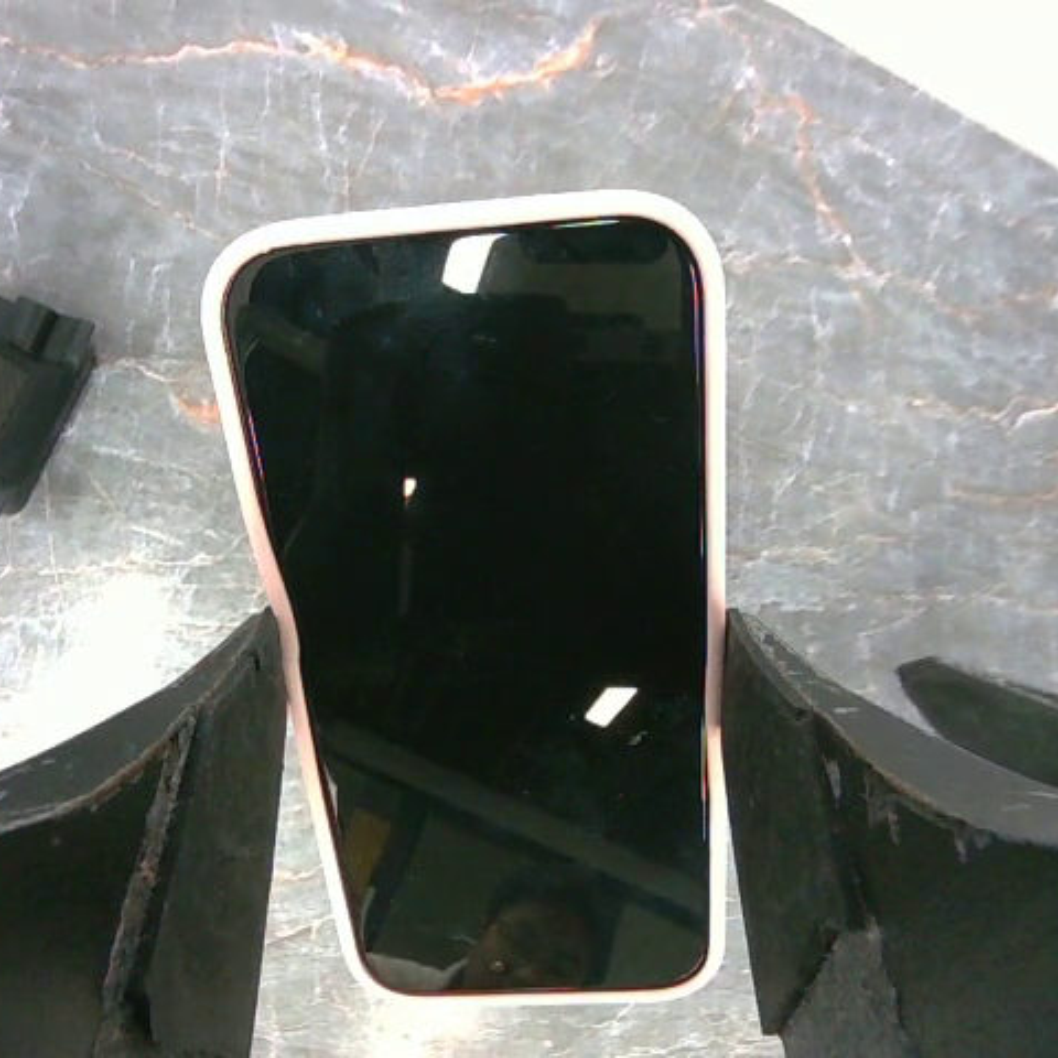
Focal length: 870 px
will need to grip the phone located at (472,391), how wide is it
Use millimetres. Return JSON. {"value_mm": 73}
Estimate how far from the lens the phone located at (472,391) is. Use millimetres. Return JSON. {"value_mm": 126}
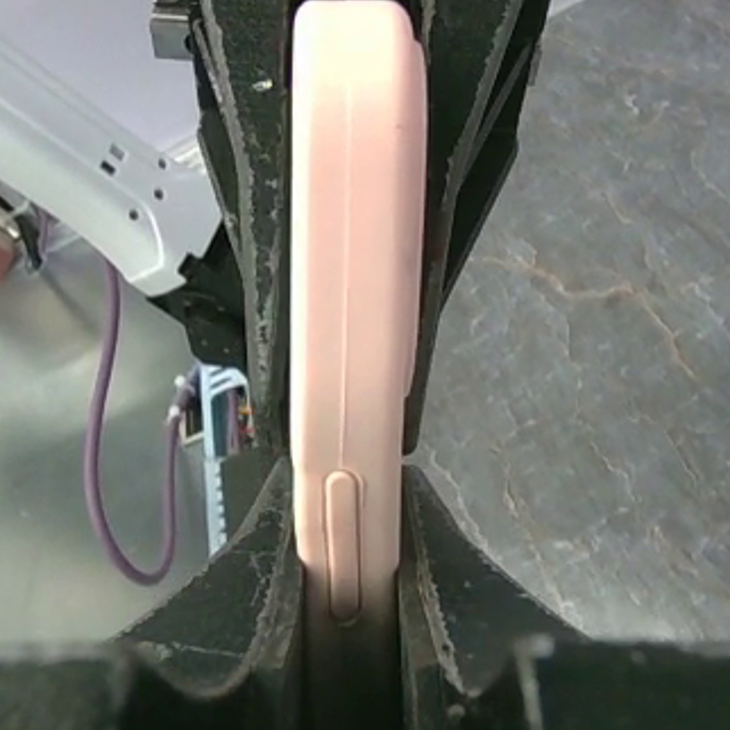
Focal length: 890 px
will need to grip the pink-cased phone located at (357,214), how wide is it
Use millimetres. Return JSON. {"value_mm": 13}
Estimate how far from the lens the pink-cased phone located at (357,214) is. Use millimetres. Return JSON. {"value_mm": 85}
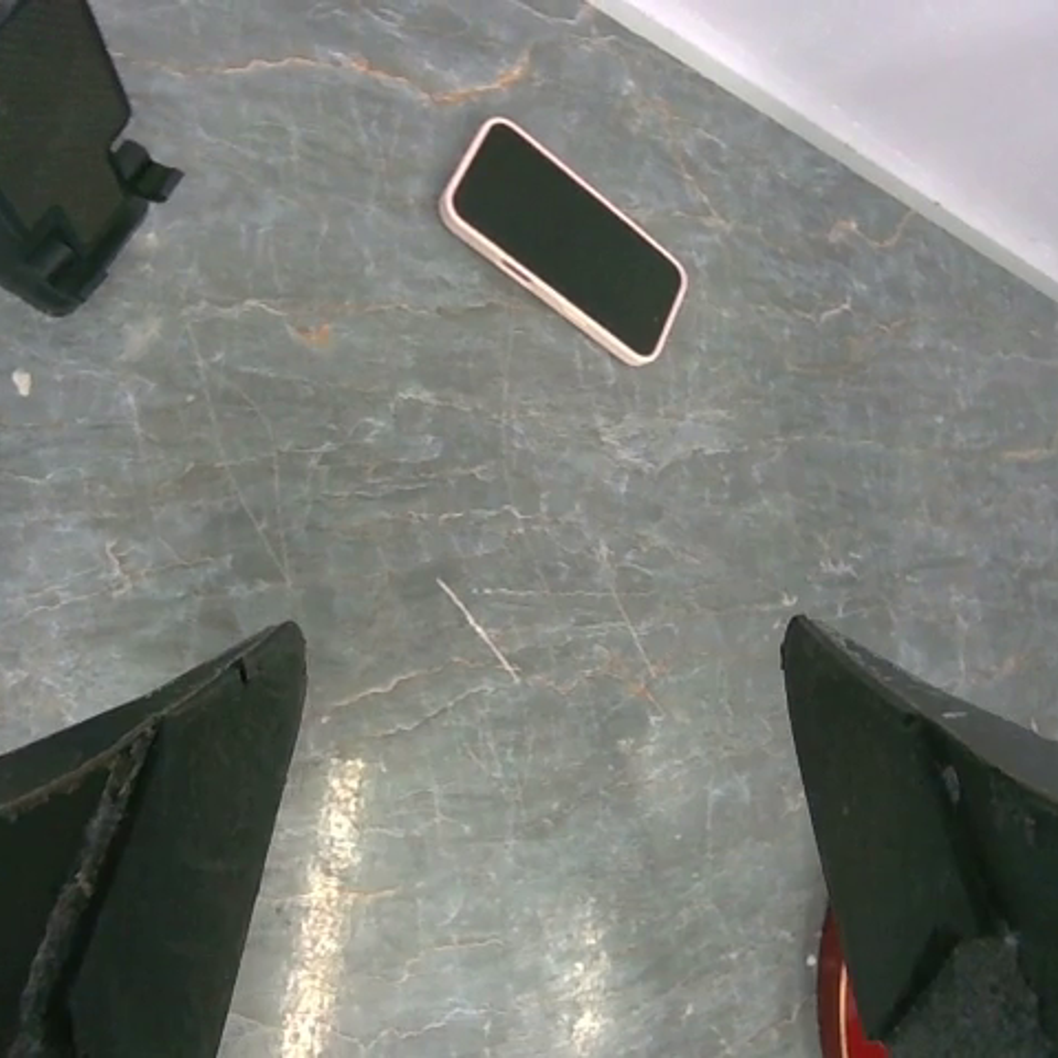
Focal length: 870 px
Estimate how far from the lens the phone located at (519,203) is. Use millimetres. Return JSON. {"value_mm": 470}
